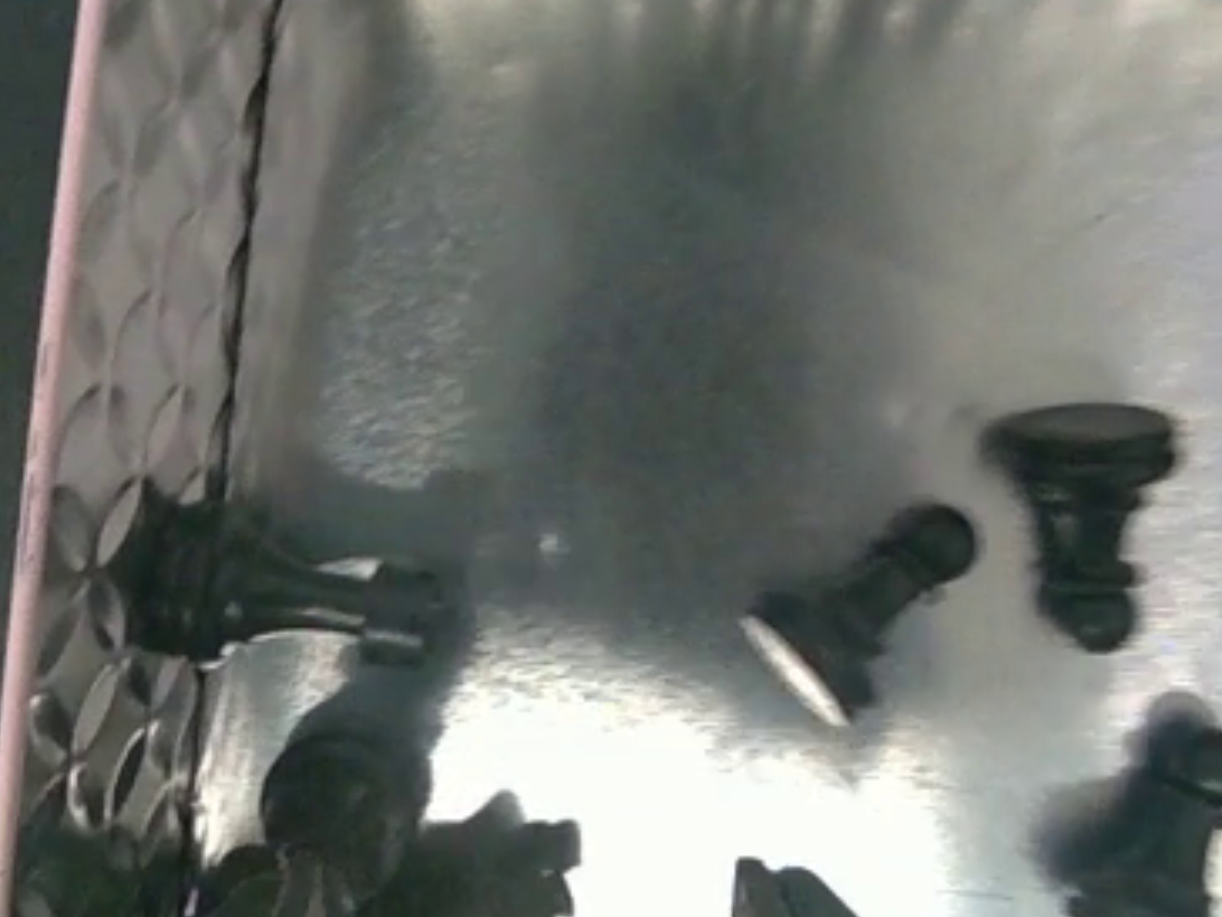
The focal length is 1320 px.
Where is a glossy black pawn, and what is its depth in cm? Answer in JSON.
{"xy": [1082, 461], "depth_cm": 12.8}
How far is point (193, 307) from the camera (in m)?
0.14
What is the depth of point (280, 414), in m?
0.15
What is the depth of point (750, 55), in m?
0.14
